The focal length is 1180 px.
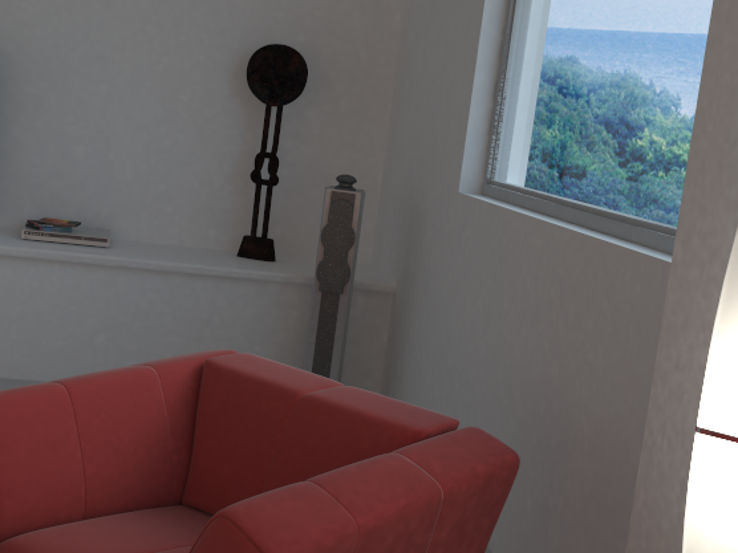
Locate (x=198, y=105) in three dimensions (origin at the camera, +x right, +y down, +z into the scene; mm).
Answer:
(-910, -913, 6235)

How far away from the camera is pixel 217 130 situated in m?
6.27

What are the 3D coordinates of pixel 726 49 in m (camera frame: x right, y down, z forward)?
(0.76, -0.49, 2.52)

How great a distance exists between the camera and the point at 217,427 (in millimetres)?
3228

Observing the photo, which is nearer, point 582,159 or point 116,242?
point 582,159

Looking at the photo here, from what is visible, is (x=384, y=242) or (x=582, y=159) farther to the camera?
(x=384, y=242)

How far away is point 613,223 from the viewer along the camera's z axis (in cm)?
372

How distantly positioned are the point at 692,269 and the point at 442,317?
2555mm

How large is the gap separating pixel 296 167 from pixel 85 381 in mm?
3433

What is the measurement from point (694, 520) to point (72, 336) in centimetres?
426

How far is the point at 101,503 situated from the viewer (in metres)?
3.04

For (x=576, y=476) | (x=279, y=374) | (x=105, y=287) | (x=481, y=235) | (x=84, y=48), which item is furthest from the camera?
(x=84, y=48)

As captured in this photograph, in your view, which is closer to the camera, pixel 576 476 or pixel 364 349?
pixel 576 476

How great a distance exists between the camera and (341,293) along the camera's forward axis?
5568 mm

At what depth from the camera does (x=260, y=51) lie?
6.07m

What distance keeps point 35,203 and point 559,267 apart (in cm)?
332

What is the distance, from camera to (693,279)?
257 cm

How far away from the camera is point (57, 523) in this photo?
9.65 ft

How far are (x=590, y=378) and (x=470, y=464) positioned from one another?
2.79 ft

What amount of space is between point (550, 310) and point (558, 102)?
891 millimetres

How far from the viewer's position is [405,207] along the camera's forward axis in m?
5.92

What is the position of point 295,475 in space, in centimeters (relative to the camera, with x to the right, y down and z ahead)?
(-19, 51, 304)

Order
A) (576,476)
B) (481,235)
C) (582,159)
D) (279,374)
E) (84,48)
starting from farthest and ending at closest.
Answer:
(84,48), (481,235), (582,159), (576,476), (279,374)
